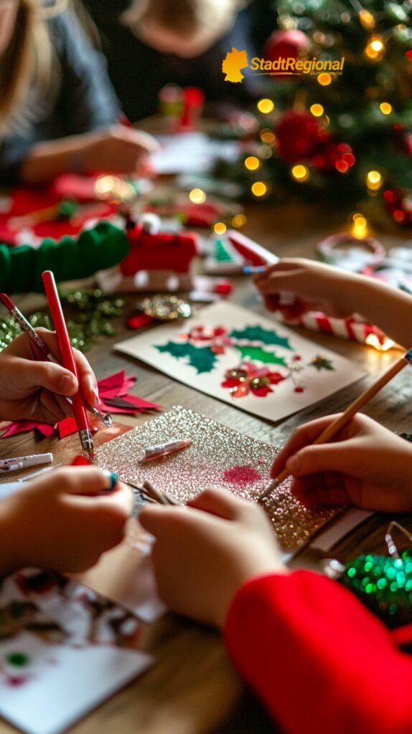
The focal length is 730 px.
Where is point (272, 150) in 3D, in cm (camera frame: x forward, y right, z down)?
(151, 14, -45)

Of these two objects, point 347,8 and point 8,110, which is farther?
point 8,110

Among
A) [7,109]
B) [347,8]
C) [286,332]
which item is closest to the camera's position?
[286,332]

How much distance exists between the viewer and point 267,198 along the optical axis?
1506 mm

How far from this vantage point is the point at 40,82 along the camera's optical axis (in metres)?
1.75

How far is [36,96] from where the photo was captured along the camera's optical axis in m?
1.76

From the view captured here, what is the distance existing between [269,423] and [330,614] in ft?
1.11

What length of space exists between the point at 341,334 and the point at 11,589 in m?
0.61

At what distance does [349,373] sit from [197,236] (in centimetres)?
48

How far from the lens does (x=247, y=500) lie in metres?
0.68

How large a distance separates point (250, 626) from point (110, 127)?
1.57 m

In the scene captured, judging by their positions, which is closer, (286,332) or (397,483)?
(397,483)

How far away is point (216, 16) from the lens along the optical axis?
5.31 ft

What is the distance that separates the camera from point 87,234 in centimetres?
108

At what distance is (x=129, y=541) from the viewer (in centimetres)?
62

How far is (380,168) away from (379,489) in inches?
33.4

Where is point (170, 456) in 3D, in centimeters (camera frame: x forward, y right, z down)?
(74, -4, 9)

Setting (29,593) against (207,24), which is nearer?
(29,593)

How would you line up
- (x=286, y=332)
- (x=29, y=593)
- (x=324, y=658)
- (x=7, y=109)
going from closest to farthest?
(x=324, y=658) < (x=29, y=593) < (x=286, y=332) < (x=7, y=109)

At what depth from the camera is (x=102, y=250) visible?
1.08 meters

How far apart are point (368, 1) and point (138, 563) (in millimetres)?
1070

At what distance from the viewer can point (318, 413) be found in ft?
2.76

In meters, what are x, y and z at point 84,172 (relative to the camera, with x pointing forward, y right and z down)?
(1.59, -0.27, -0.43)
